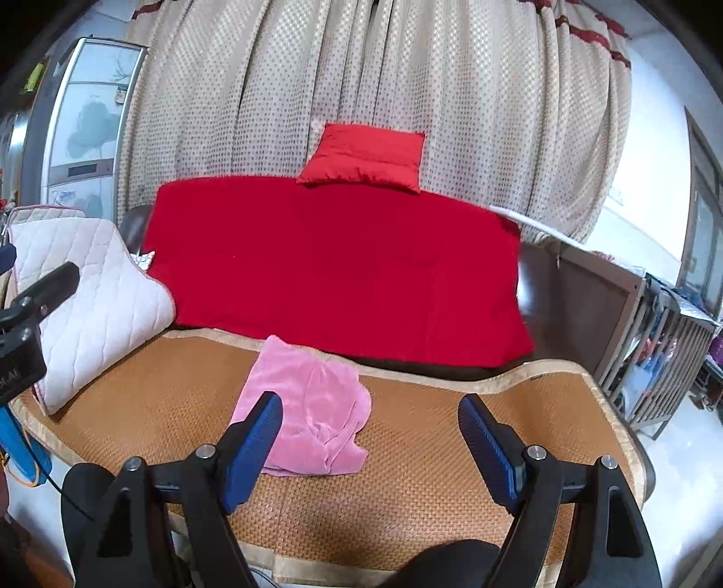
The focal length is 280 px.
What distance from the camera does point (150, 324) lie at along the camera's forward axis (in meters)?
0.649

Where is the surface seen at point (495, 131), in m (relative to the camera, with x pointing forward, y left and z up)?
(0.918, -0.569, 0.810)

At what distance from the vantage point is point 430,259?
840mm

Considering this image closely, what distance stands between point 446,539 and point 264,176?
1169 millimetres

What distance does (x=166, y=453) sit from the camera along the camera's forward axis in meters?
0.368

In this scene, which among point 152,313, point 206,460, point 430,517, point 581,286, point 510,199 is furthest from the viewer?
point 510,199

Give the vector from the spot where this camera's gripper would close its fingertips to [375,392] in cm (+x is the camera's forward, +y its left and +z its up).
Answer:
(51.9, -2.3, -14.1)

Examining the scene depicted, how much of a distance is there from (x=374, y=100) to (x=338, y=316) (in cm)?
97.1

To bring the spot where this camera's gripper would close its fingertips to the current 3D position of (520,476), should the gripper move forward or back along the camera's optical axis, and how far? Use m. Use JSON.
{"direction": "back", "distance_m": 0.060}

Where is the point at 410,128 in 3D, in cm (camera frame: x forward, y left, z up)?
(101.3, -19.6, 83.3)

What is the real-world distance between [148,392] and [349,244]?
70.2 cm

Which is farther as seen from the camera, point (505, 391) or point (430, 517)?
point (505, 391)

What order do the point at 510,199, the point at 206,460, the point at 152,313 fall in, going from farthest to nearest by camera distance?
1. the point at 510,199
2. the point at 152,313
3. the point at 206,460

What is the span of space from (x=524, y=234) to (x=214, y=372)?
1272mm

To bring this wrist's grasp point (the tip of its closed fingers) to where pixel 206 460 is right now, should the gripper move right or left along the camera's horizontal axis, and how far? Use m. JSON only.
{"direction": "left", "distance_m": 0.054}

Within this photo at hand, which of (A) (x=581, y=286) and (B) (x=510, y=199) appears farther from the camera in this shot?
(B) (x=510, y=199)

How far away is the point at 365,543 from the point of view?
0.317 metres

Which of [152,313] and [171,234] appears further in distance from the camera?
[171,234]

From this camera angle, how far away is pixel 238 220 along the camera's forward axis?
0.856m

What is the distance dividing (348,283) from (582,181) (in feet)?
4.509

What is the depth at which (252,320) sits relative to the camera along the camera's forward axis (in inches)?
31.00

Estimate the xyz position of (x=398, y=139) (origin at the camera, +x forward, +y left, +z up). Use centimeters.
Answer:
(99.0, -13.7, 74.8)

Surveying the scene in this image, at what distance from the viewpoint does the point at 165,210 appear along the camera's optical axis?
34.21 inches

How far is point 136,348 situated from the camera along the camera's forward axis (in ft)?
1.980

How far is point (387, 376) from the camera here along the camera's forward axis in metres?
0.712

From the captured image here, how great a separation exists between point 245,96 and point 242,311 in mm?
993

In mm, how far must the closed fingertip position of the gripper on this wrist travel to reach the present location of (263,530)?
369
